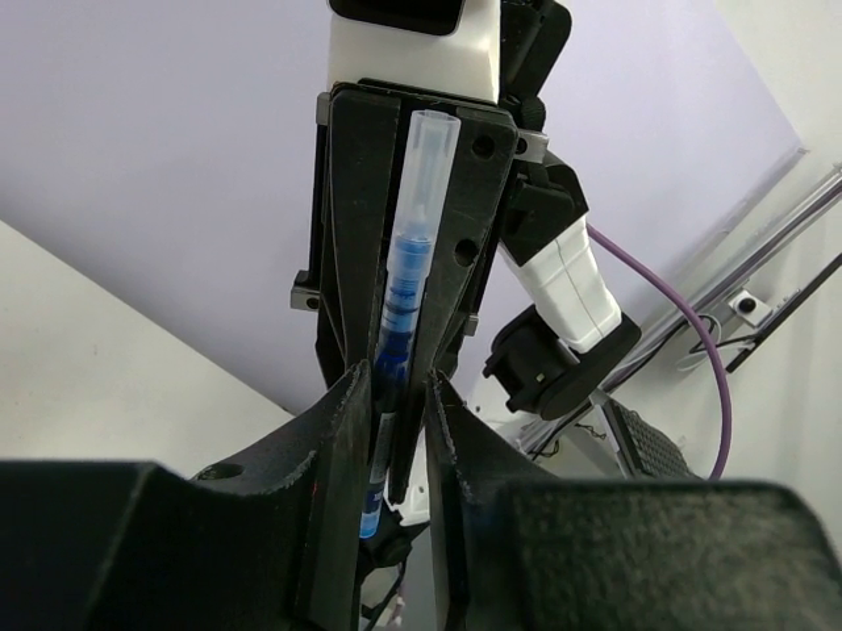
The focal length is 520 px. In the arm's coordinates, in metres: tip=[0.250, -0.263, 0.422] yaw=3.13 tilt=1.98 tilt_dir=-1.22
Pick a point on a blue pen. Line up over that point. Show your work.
Blue pen: pixel (434, 130)
Spot straight below the gripper: (398, 379)
Offset right in the image: about -0.036 m (measured in the arm's xy plane; from this camera angle, the point appears right of the landing spot)
Offset up in the image: about -0.008 m (measured in the arm's xy plane; from this camera angle, the point appears above the landing spot)
Image right, in the arm's axes = (cos(yaw), sin(yaw)) = (cos(3.13), sin(3.13)) = (-1.000, 0.012)
Image up, in the arm's axes = (-sin(yaw), cos(yaw)) = (-0.012, -1.000)
Move = offset right * image right + offset up * image up = -0.036 * (-1.000, 0.012) + (-0.008) * (-0.012, -1.000) = (0.036, 0.008) m
New position = tip + move = (0.250, -0.263) + (0.036, 0.008) = (0.286, -0.255) m
Distance to move = sqrt(0.036^2 + 0.008^2) = 0.037 m
Lined up before moving (within 0.02 m)? 0.037 >= 0.02, so no
